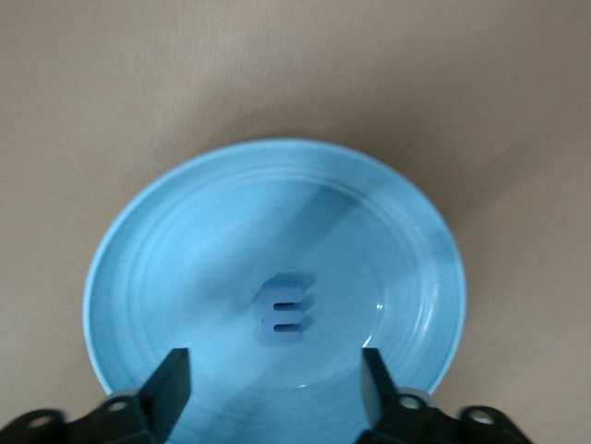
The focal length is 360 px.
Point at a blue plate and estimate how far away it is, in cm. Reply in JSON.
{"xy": [165, 240], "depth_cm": 18.2}
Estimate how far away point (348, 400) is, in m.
0.22
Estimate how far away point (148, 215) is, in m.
0.17
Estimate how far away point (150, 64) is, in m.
0.17
